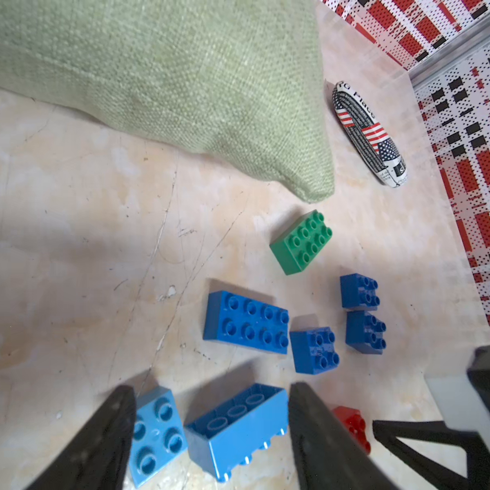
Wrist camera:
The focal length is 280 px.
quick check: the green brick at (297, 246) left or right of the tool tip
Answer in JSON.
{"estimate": "right"}
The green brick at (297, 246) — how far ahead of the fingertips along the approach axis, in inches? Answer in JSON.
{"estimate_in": 6.1}
